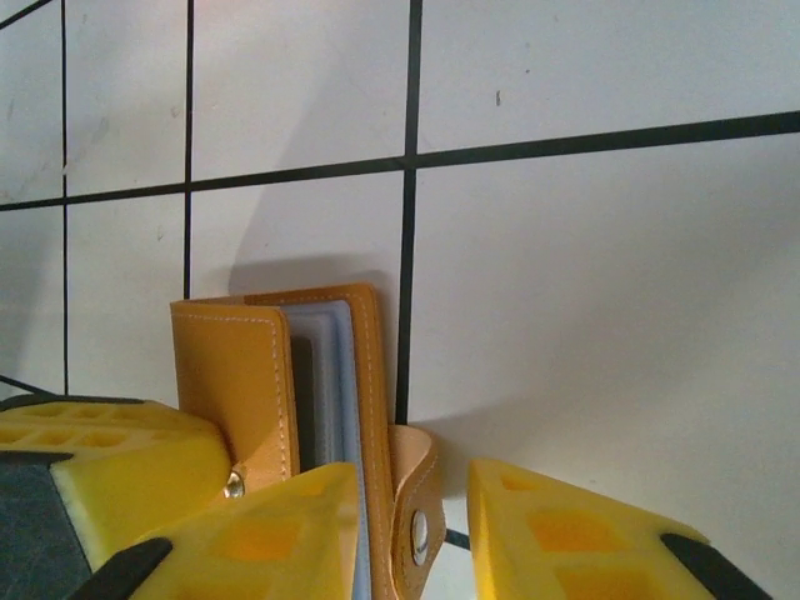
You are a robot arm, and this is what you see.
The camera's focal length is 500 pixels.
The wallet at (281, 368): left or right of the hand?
Left
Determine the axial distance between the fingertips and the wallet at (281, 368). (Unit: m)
Around 0.036 metres
